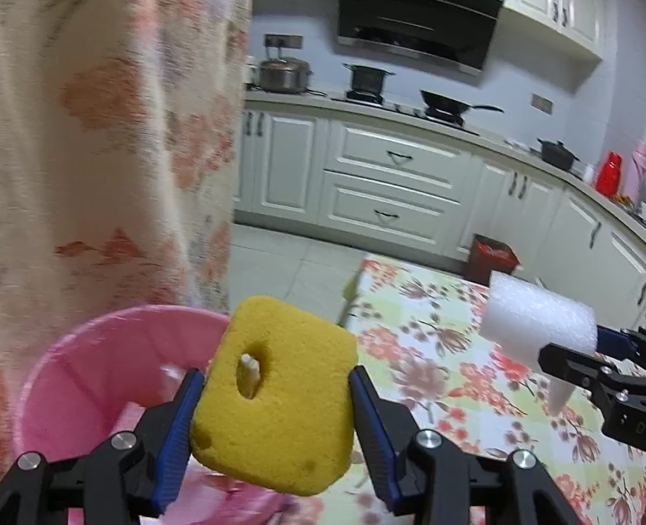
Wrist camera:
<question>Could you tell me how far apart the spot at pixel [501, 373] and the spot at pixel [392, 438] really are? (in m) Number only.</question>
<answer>0.41</answer>
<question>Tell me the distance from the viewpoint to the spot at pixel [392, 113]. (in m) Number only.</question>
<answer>1.49</answer>
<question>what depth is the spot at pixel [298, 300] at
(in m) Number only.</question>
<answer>1.44</answer>
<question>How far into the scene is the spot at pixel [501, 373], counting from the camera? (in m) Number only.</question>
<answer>0.40</answer>
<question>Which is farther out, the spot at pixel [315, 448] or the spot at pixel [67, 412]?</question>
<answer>spot at pixel [67, 412]</answer>
